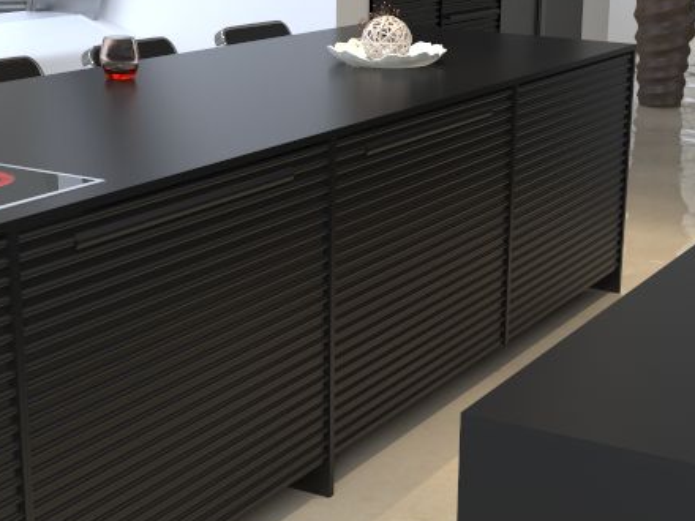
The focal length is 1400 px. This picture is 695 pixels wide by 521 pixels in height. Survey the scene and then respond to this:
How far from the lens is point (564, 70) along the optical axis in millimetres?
4061

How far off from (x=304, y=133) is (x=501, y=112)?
96 cm

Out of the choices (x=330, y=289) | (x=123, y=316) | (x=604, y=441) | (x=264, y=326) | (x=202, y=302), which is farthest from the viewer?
(x=330, y=289)

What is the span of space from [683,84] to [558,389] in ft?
24.3

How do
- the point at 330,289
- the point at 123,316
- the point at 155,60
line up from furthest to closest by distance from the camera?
the point at 155,60 → the point at 330,289 → the point at 123,316

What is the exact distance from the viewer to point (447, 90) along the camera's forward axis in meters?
3.53

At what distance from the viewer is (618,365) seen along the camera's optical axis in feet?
5.21

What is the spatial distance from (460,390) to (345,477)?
657 mm

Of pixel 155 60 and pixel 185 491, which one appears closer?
pixel 185 491

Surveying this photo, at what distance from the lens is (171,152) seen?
2733 mm

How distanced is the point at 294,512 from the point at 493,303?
998mm

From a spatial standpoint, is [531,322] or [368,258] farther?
[531,322]

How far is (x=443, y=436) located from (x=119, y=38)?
132 centimetres

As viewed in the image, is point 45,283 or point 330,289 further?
point 330,289

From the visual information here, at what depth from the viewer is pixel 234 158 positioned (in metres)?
2.70

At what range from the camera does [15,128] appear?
2.95 metres

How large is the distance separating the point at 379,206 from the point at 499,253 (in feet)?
2.41

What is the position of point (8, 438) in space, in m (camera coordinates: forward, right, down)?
(2.29, -0.54, 0.29)

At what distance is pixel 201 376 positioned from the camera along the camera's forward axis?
2.72m

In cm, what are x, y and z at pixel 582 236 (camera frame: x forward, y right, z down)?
(442, 75, -8)

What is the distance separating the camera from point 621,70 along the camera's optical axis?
450cm

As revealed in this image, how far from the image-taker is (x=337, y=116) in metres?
3.15

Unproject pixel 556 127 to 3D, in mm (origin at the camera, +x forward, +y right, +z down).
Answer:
(4091, 616, -393)
